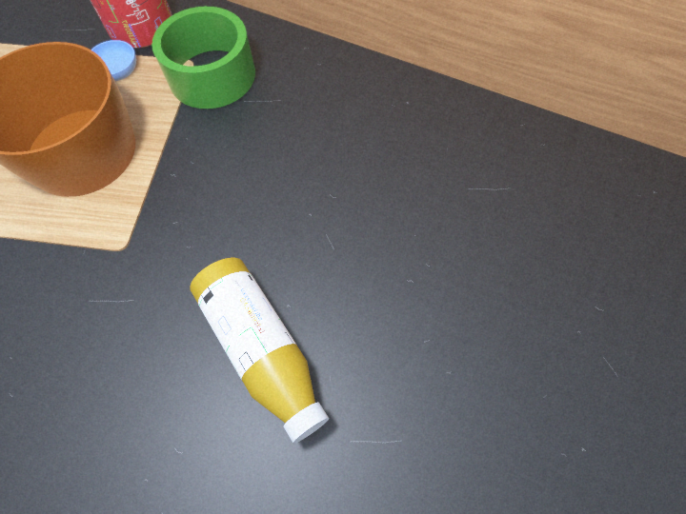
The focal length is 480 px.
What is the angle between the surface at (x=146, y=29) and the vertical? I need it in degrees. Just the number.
0
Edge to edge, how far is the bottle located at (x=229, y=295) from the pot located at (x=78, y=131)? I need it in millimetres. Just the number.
149
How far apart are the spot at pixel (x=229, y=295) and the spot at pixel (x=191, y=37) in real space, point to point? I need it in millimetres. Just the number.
314
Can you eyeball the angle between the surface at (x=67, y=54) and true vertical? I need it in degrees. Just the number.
3
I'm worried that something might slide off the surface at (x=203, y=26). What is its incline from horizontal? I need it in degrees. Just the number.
90
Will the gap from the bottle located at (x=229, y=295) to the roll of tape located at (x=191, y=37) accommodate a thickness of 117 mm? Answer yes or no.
yes
